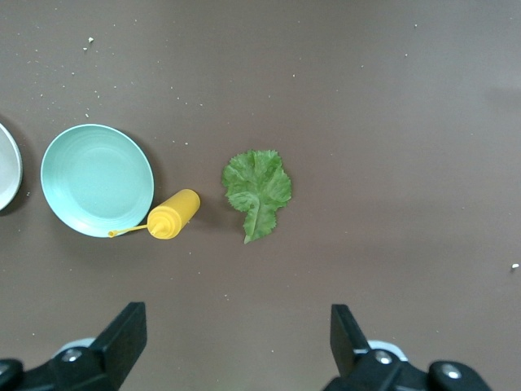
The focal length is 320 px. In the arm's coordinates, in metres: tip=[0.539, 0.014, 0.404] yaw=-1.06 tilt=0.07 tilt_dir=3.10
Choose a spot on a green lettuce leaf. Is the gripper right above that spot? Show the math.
Green lettuce leaf: pixel (256, 181)
Going straight down, the gripper lands at: (262, 192)
Offset right in the picture ~ -0.011 m
Offset up in the picture ~ 0.020 m
Picture right, in the arm's axes = (cos(yaw), sin(yaw)) = (cos(-1.06), sin(-1.06)) = (0.489, -0.872)
Picture up, in the arm's axes = (-sin(yaw), cos(yaw)) = (0.872, 0.489)
Move = offset right * picture right + offset up * picture up = -0.011 * (0.489, -0.872) + 0.020 * (0.872, 0.489) = (0.012, 0.019) m
Goal = tip + move = (0.539, 0.014) + (0.012, 0.019) = (0.551, 0.033) m
Length of the move = sqrt(0.012**2 + 0.019**2) = 0.022 m
Lined up (within 0.02 m)? 0.022 >= 0.02, so no
